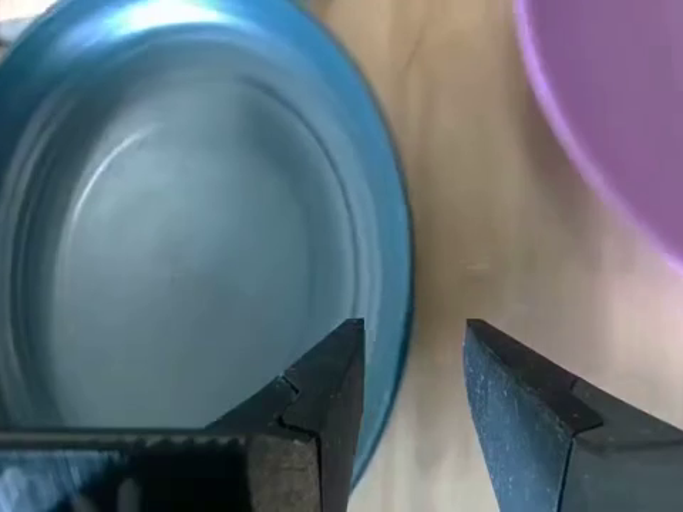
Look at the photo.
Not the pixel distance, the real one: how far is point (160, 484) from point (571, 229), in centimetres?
11.8 cm
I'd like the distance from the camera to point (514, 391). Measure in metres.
0.074 m
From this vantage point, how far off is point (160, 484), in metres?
0.037 m
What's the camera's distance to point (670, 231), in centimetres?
9.2 cm
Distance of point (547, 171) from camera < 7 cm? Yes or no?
No
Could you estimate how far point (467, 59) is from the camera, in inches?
5.4 in
